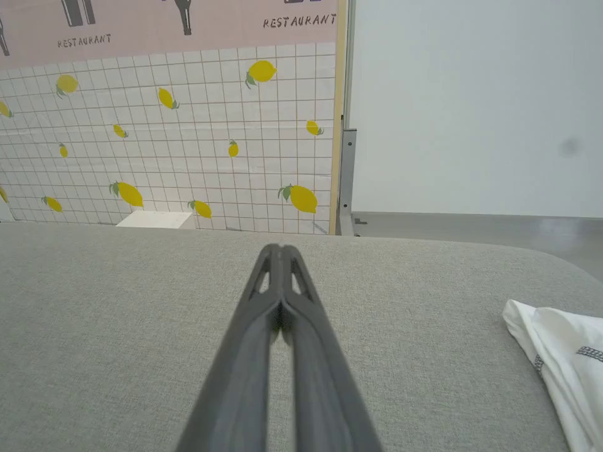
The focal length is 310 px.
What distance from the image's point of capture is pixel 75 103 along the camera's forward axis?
0.870 meters

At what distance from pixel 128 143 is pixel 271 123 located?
18.37 inches

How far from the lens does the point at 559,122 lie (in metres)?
0.956

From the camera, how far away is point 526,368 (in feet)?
0.844

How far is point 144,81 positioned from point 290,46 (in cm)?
42.2

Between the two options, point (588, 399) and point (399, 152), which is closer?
point (588, 399)

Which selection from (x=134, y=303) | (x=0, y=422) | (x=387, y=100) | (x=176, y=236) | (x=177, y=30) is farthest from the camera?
(x=387, y=100)

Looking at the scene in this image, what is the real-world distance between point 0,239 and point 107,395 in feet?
1.370

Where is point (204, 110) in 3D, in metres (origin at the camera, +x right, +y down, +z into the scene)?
(-0.274, -0.328, 0.852)

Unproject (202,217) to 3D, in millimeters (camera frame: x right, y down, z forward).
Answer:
(-334, -28, 1023)

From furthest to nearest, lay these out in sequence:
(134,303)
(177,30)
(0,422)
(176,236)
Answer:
1. (177,30)
2. (176,236)
3. (134,303)
4. (0,422)

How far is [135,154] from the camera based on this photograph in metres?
0.935

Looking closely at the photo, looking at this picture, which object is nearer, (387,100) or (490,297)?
(490,297)

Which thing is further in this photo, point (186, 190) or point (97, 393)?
point (186, 190)

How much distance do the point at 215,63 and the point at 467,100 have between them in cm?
72.9

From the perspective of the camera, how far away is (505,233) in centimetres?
114.0

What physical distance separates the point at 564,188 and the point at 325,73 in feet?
2.818

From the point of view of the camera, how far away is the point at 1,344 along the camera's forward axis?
0.838 ft

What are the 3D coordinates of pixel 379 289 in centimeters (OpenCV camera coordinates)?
(8.1, 6.8, 33.8)

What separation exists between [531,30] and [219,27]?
82.3cm

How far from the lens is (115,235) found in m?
0.446

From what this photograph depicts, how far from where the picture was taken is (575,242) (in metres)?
1.128

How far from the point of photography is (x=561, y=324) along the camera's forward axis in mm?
258
